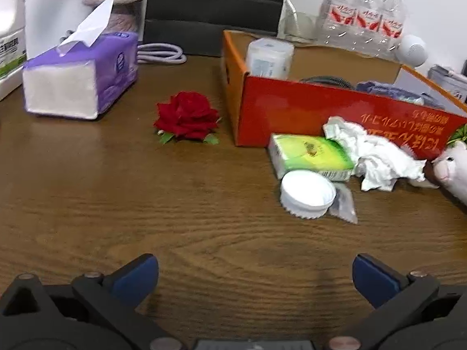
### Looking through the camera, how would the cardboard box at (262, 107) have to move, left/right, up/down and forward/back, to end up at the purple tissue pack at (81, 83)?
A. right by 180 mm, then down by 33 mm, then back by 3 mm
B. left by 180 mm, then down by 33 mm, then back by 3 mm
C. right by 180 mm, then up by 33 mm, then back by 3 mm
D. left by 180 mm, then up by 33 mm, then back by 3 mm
D

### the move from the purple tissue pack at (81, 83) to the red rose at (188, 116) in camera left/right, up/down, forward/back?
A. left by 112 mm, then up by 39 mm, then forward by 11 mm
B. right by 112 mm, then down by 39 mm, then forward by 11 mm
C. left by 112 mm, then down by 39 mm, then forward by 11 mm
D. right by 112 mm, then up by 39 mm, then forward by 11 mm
B

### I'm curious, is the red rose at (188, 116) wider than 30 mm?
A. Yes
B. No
A

